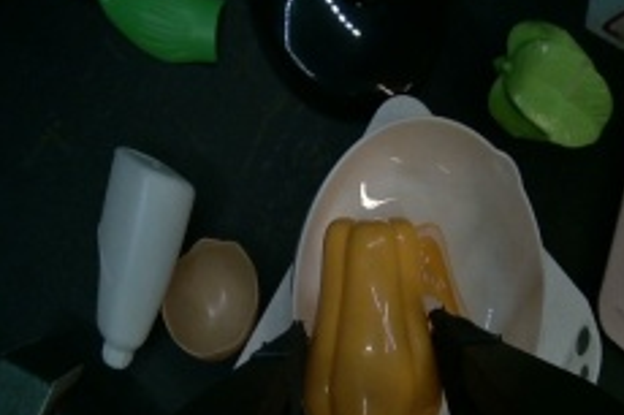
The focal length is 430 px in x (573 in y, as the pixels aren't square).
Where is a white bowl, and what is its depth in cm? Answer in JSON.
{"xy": [438, 169], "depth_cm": 20.4}
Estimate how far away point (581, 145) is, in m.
0.251
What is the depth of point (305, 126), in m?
0.229
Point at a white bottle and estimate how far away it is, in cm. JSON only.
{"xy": [147, 207], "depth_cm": 17.2}
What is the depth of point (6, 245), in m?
0.196
